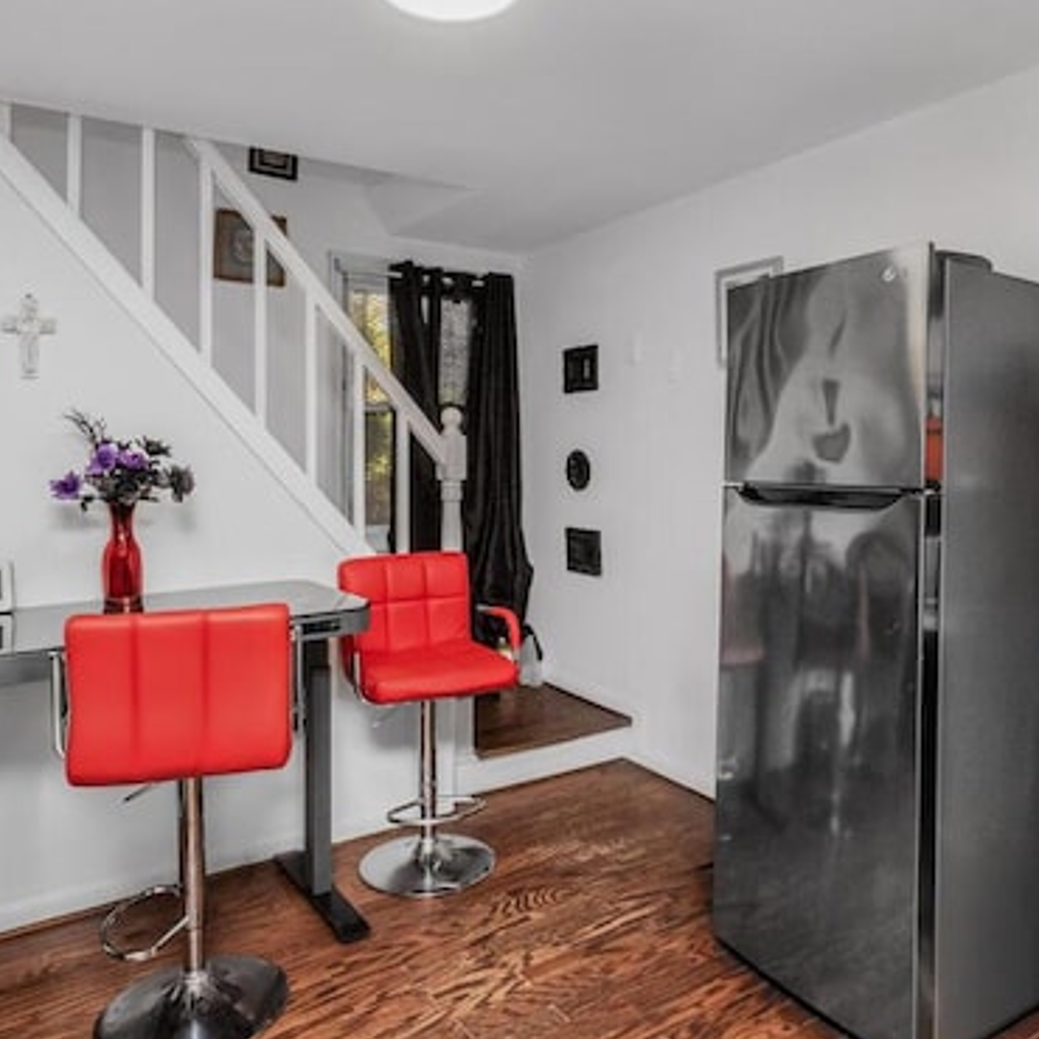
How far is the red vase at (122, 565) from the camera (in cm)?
262.9
